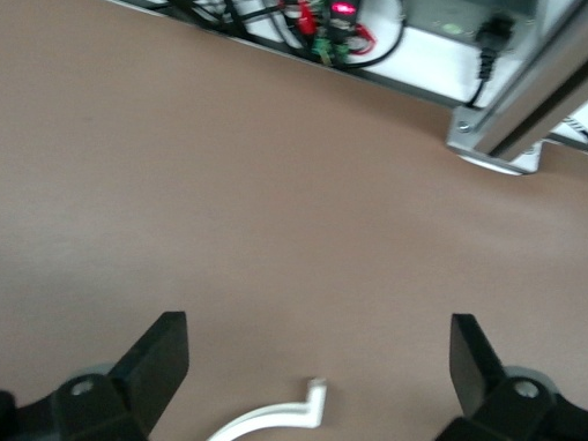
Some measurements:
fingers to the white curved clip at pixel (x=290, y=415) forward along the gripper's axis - 12.4 cm.
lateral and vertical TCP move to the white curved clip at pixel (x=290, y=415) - Left 2.7 cm and down 11.4 cm.
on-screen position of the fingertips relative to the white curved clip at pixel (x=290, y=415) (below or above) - Above.
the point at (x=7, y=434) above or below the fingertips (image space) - Below.
